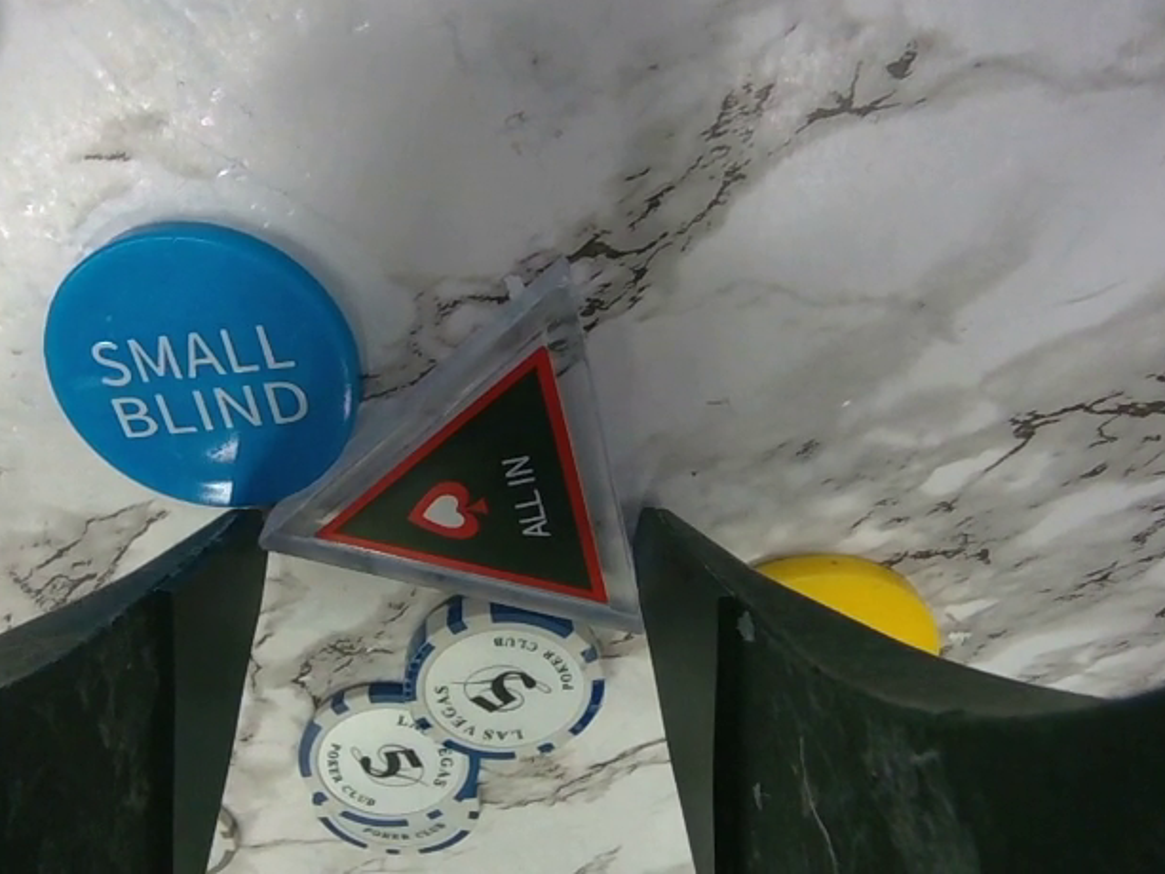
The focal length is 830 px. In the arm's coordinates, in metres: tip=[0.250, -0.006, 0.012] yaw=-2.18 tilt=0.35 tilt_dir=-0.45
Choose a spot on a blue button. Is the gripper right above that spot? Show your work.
Blue button: pixel (200, 341)
Where the gripper would land: (452, 527)
Offset right in the image ~ -0.038 m
Offset up in the image ~ 0.039 m
Image right, in the arm's axes = (cos(yaw), sin(yaw)) = (cos(-2.18), sin(-2.18)) = (-0.572, -0.820)
Image up, in the arm's axes = (-sin(yaw), cos(yaw)) = (0.820, -0.572)
Move = offset right * image right + offset up * image up = -0.038 * (-0.572, -0.820) + 0.039 * (0.820, -0.572) = (0.054, 0.009) m
Goal = tip + move = (0.250, -0.006) + (0.054, 0.009) = (0.304, 0.003) m
Length of the move = sqrt(0.054**2 + 0.009**2) = 0.055 m
Lined up (within 0.02 m)? 0.055 >= 0.02, so no
